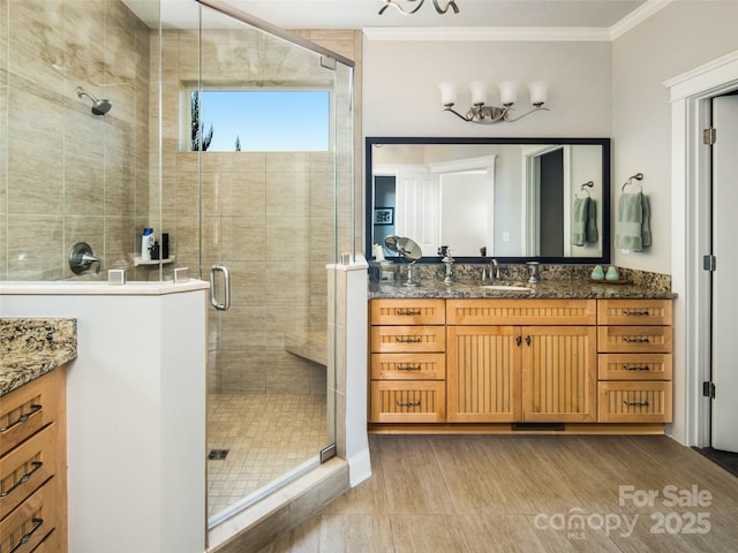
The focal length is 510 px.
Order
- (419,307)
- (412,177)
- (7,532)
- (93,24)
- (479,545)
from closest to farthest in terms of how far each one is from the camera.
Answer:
(7,532) < (479,545) < (93,24) < (419,307) < (412,177)

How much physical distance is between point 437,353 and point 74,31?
2.46 m

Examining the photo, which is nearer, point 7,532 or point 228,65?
point 7,532

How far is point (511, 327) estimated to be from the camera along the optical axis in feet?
9.87

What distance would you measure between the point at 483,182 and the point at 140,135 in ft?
7.66

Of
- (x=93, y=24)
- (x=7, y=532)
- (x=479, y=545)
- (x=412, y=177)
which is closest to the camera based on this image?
(x=7, y=532)

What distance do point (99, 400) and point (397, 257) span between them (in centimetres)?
237

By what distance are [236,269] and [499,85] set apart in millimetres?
2428

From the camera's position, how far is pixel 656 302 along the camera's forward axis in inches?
118

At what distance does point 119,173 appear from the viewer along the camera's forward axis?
219cm

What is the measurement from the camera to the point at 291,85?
2.24 meters

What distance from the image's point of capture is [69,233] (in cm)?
226

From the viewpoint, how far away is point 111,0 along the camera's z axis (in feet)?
7.86

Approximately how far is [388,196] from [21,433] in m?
2.66

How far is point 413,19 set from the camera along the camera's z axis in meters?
3.39

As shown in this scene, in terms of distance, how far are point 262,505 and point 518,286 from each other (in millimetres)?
2118

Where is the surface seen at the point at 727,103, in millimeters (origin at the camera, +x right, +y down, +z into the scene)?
(1965, -953, 2807)

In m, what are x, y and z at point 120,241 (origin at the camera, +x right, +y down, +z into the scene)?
(-0.95, -0.14, 1.96)

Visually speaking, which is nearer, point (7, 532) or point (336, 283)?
point (7, 532)

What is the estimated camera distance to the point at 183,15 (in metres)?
1.75

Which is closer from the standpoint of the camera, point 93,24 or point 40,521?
point 40,521

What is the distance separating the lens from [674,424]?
3.01 m

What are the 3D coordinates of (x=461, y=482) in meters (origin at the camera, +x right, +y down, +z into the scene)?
(0.45, 1.00, 2.48)
